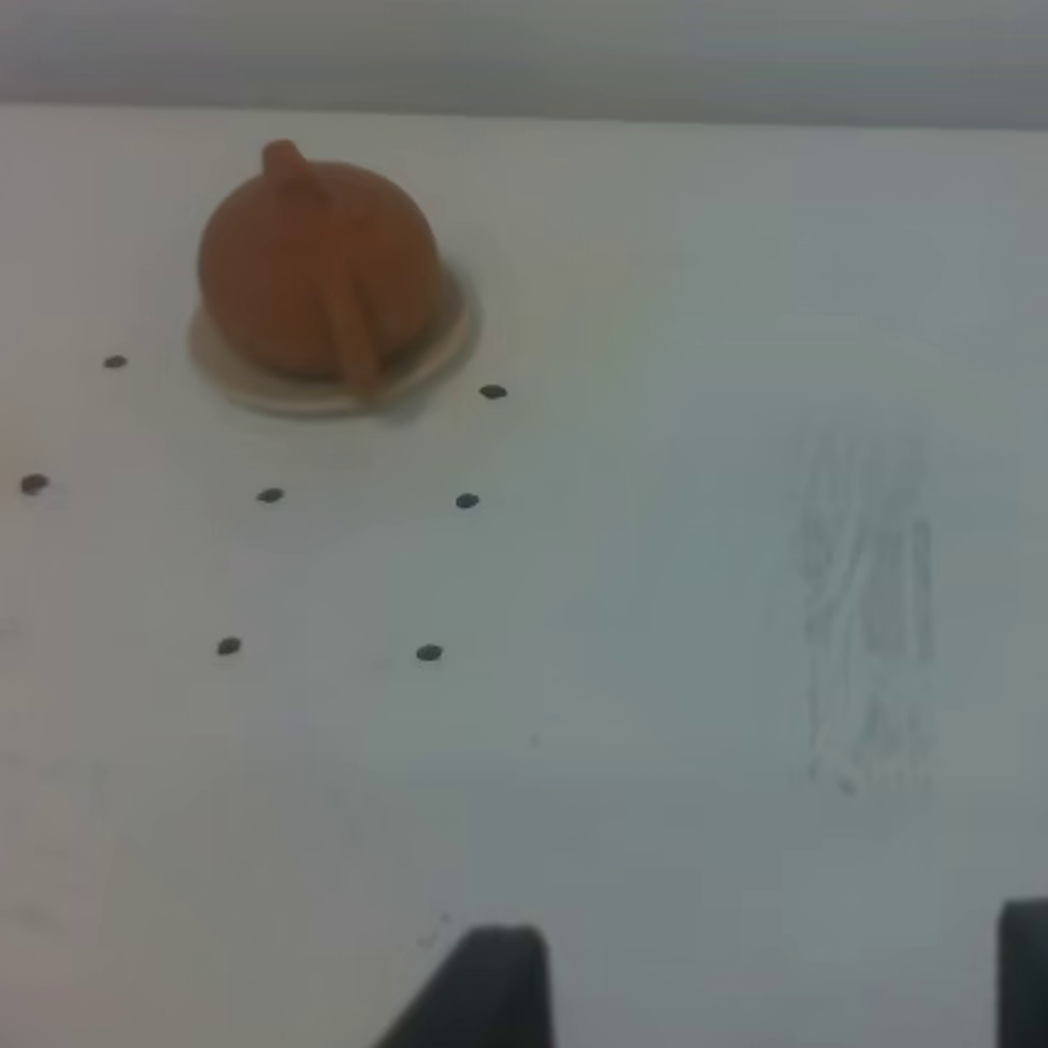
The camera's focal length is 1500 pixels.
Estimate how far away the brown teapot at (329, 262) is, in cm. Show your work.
Actual size ≈ 7.9 cm
Endpoints: (287, 373), (364, 170)
Size in the image = sqrt((364 - 287)^2 + (373 - 170)^2) = 217 px
Depth = focal length * actual size / size in the image = 1500 * 7.9 / 217 = 54.6 cm
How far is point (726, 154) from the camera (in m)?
0.673
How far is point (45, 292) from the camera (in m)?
0.605
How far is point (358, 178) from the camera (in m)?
0.548
